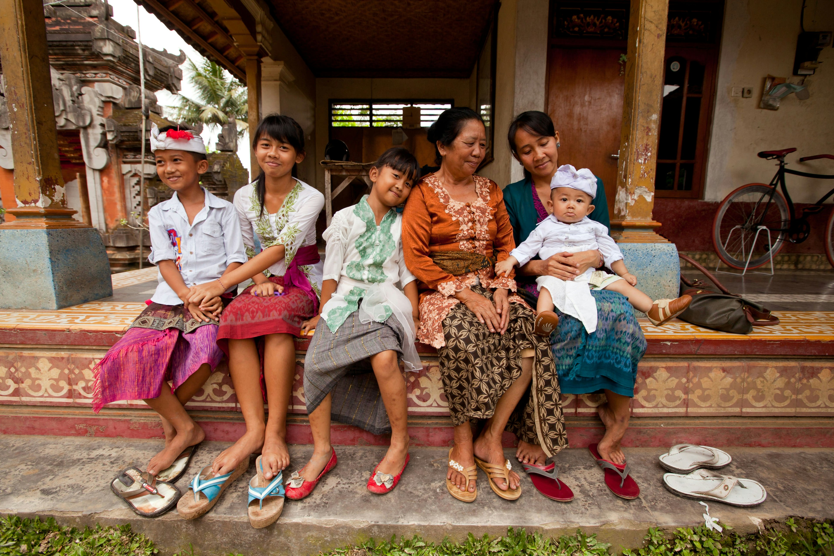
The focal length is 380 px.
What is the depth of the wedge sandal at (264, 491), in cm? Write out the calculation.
Opposite edges: (261, 455), (258, 528)
Physical span: about 29.5 cm
Span in the image = sqrt((261 - 258)^2 + (528 - 455)^2) = 73 px
Distance = focal length * physical span / span in the image = 380 * 29.5 / 73 = 153.6 cm
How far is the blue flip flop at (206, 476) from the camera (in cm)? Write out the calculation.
Opposite edges: (249, 455), (190, 519)
Physical span: about 35.3 cm
Span in the image = sqrt((249 - 190)^2 + (519 - 455)^2) = 87 px
Distance = focal length * physical span / span in the image = 380 * 35.3 / 87 = 154.2 cm
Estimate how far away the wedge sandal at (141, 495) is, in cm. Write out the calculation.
Opposite edges: (112, 479), (172, 507)
Physical span: about 27.7 cm
Span in the image = sqrt((172 - 112)^2 + (507 - 479)^2) = 66 px
Distance = focal length * physical span / span in the image = 380 * 27.7 / 66 = 159.5 cm
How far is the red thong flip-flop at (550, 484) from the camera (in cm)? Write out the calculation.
Opposite edges: (522, 463), (572, 499)
Physical span: about 27.7 cm
Span in the image = sqrt((572 - 522)^2 + (499 - 463)^2) = 62 px
Distance = focal length * physical span / span in the image = 380 * 27.7 / 62 = 169.8 cm
